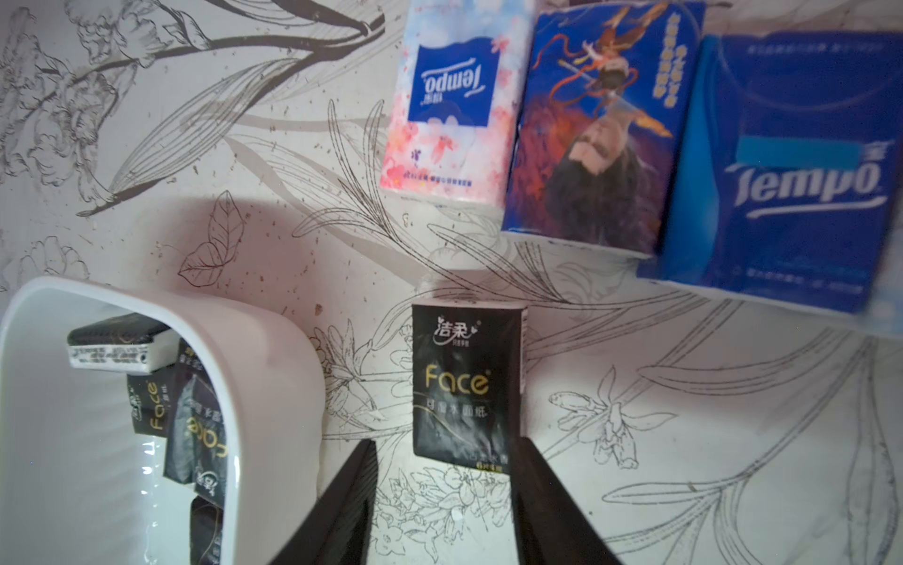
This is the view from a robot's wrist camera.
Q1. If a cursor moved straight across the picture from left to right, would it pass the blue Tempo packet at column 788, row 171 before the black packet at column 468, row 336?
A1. no

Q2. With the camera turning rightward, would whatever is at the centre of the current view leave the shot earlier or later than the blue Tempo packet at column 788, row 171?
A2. earlier

